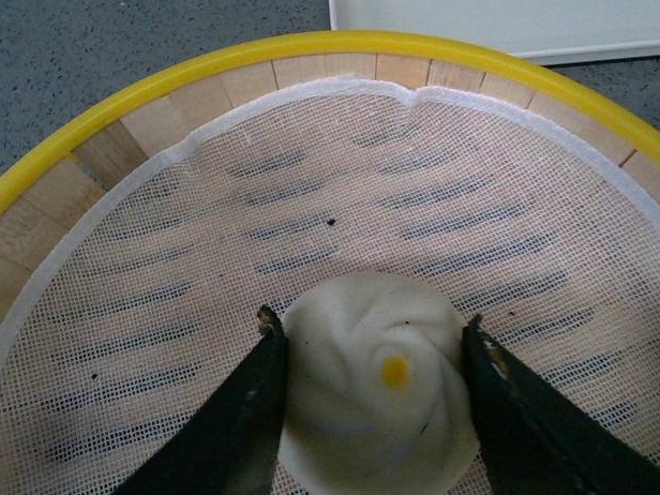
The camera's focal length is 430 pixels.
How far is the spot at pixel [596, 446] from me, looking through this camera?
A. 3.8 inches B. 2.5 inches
B
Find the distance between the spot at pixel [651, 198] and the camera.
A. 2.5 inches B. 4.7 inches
B
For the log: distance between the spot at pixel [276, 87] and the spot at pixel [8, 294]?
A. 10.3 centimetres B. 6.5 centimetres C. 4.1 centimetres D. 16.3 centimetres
A
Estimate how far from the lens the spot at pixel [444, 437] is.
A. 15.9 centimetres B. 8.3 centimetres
B
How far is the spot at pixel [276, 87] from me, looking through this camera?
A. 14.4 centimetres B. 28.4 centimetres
A
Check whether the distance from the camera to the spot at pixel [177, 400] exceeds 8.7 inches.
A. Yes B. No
B
